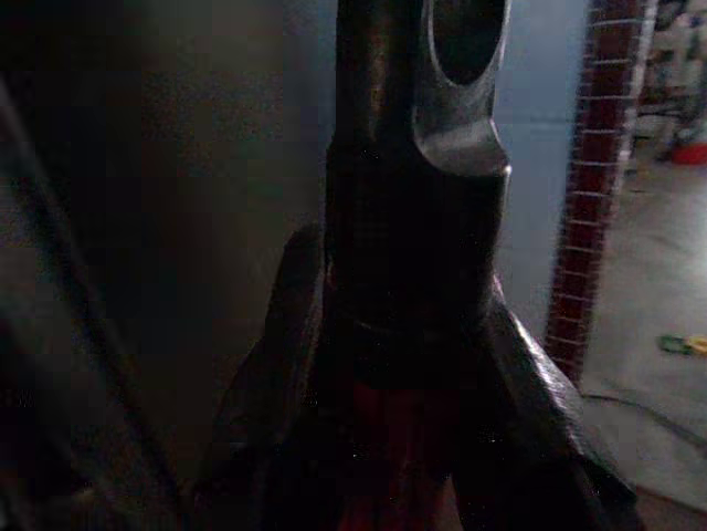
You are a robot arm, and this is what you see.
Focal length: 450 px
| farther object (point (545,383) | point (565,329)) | point (565,329) |
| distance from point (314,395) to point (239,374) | 0.011 metres |
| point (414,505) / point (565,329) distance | 0.803 metres |
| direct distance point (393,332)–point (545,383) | 0.022 metres |
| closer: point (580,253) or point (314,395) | point (314,395) |
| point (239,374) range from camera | 0.063 metres |
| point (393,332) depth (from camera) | 0.061 metres |
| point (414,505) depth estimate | 0.076 metres |
